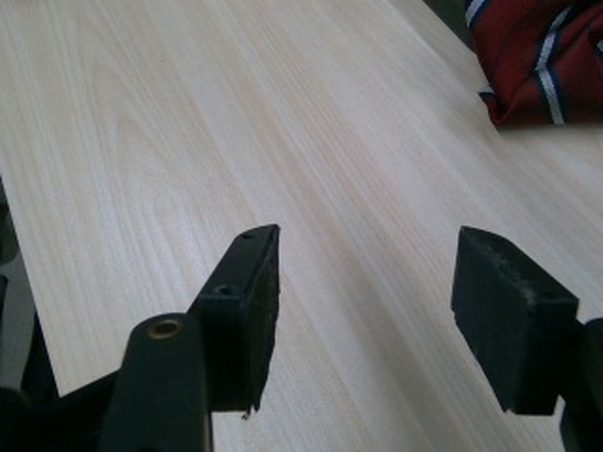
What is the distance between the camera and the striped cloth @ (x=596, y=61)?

14.7 cm

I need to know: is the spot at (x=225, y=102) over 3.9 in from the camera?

Yes

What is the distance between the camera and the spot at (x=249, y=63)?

20.8 cm

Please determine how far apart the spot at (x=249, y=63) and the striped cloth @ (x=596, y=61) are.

15.2 cm

